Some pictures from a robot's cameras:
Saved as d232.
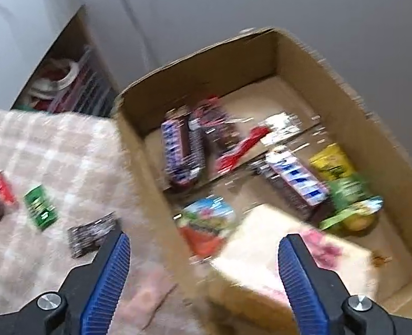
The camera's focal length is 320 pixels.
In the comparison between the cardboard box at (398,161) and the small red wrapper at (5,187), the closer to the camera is the cardboard box.
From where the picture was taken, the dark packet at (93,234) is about ten inches away.
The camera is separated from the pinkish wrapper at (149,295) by nine inches.
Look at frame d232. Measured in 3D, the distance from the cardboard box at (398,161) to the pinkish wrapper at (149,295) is eight inches.
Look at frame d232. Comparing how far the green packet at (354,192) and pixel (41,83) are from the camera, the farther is pixel (41,83).
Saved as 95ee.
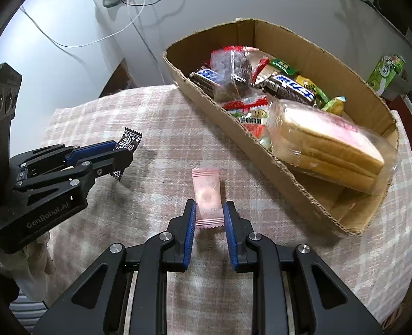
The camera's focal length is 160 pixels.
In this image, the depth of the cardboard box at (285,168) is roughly three inches.
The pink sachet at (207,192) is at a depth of five inches.
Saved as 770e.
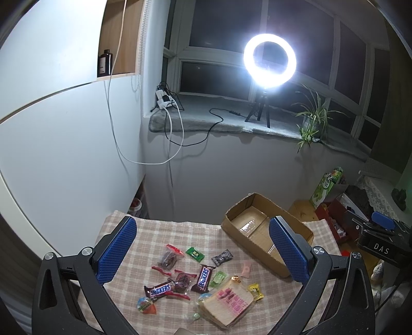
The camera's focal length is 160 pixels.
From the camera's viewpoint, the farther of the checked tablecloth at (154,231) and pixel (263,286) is the checked tablecloth at (154,231).
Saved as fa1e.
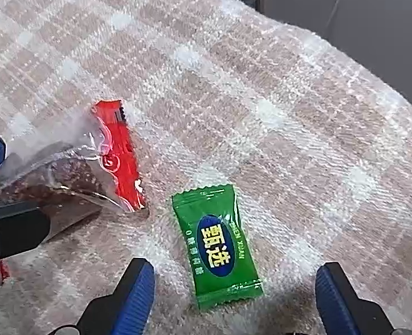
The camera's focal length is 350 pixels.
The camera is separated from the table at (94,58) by six inches.
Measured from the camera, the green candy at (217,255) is five inches away.
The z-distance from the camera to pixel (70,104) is six inches.
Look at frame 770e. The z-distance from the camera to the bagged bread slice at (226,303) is nine inches.
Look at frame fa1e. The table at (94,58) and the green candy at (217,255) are four inches apart.
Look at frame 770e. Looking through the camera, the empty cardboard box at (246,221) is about eighteen inches away.
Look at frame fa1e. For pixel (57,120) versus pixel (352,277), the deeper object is pixel (57,120).
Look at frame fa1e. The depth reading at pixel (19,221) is four inches.
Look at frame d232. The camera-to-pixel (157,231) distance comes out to eight inches.
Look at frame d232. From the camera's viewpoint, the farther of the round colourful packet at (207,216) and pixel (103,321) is the round colourful packet at (207,216).
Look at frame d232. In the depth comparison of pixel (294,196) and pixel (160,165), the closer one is pixel (294,196).
